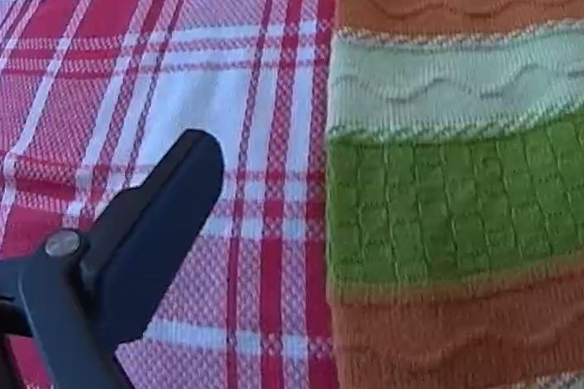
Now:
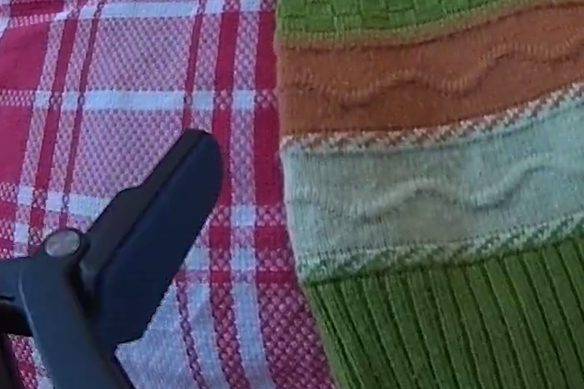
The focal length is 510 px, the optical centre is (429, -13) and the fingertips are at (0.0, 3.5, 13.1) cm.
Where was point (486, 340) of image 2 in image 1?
out of view
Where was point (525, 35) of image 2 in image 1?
out of view
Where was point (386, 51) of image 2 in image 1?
[455, 305]
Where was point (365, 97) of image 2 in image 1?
[434, 361]
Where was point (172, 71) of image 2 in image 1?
[210, 303]
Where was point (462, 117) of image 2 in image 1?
[539, 374]
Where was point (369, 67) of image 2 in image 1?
[437, 325]
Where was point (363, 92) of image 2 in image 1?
[432, 356]
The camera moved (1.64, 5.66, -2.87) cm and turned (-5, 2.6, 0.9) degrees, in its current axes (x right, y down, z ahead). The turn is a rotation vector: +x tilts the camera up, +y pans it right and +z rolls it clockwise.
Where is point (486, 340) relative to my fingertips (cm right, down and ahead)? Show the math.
Same point in image 1: out of view, so can't triangulate
Estimated depth ≈ 10.3 cm
Right of the camera ≈ 1.4 cm
Down from the camera ≈ 8.7 cm
Offset = (right, down, depth) − fingertips = (1.4, 8.7, 10.3) − (0.0, 3.5, 13.1) = (1.4, 5.2, -2.8) cm
Between the fingers? no
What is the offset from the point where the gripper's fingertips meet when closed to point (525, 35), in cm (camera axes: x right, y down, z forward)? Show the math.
Same point in image 1: out of view, so can't triangulate
Estimated depth ≈ 15.4 cm
Right of the camera = (x − centre x) × depth ÷ focal length = (525 − 429) × 15.4 ÷ 510 = 2.9 cm
Down from the camera = (y − centre y) × depth ÷ focal length = (35 − (-13)) × 15.4 ÷ 510 = 1.4 cm
Offset = (right, down, depth) − fingertips = (2.9, 1.4, 15.4) − (0.0, 3.5, 13.1) = (2.9, -2.1, 2.3) cm
Between the fingers? no
